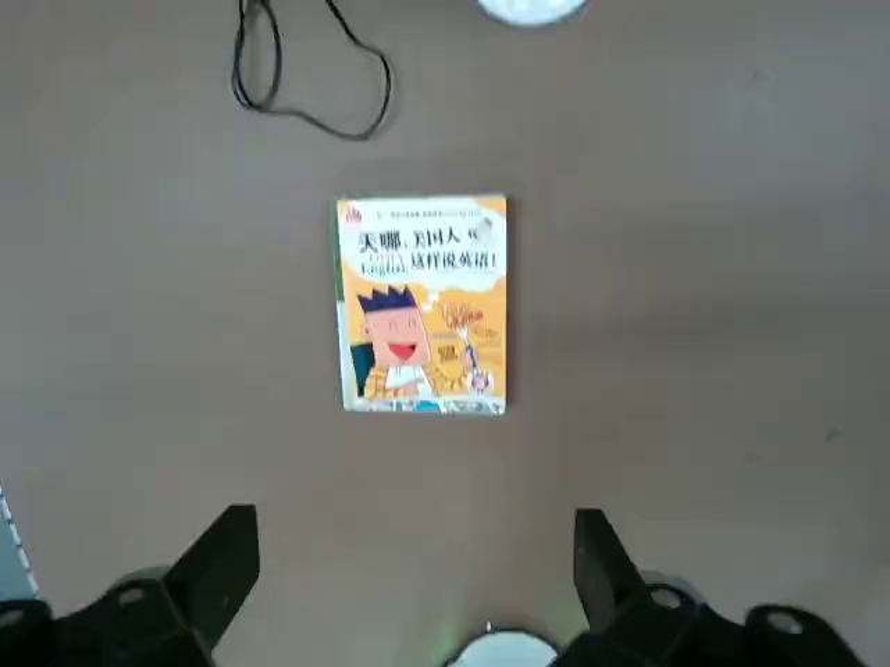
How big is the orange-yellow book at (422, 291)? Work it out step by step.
True span: about 23.6 cm
Edge pixels: (422, 198), (422, 410)
Span in pixels = 410 - 198 = 212 px
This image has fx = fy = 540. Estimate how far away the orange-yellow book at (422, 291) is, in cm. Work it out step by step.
Depth = focal length * true span / span in pixels = 540 * 23.6 / 212 = 60.1 cm
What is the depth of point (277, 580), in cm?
74.2
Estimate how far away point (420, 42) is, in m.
0.544
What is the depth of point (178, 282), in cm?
64.2
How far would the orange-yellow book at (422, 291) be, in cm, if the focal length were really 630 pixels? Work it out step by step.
Depth = focal length * true span / span in pixels = 630 * 23.6 / 212 = 70.1 cm
